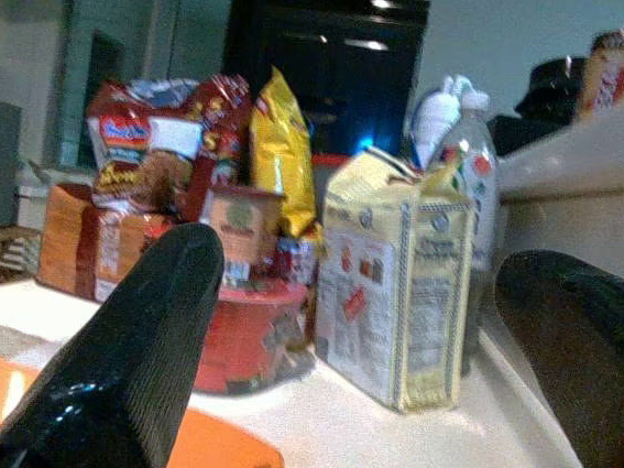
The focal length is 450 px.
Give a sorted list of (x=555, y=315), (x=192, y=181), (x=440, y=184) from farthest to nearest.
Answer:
1. (x=192, y=181)
2. (x=440, y=184)
3. (x=555, y=315)

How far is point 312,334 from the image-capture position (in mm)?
496

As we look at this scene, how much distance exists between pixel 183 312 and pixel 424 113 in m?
0.606

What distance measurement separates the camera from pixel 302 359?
1.498 ft

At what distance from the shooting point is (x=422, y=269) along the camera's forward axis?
1.174 ft

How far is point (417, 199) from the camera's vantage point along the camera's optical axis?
34.4 cm

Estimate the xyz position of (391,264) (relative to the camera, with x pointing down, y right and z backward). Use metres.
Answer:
(0.024, 0.063, -0.350)

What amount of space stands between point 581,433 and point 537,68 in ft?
3.311

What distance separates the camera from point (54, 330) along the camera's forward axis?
42.4 cm

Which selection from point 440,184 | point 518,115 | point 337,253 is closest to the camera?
point 440,184

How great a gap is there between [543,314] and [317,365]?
38.7 centimetres

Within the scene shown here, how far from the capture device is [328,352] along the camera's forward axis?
0.446 m

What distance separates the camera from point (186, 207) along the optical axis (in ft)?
1.613

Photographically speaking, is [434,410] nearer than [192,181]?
Yes

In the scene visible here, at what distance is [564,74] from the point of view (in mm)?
855

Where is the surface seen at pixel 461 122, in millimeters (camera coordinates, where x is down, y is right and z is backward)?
(-116, 156, -455)

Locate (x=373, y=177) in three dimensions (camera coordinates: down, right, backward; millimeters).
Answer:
(-57, 63, -447)

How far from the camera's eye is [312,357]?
0.468m

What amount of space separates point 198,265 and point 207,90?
0.449m

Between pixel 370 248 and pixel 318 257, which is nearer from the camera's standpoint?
pixel 370 248

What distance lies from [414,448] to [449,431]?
4.9 centimetres

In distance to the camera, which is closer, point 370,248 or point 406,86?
point 370,248
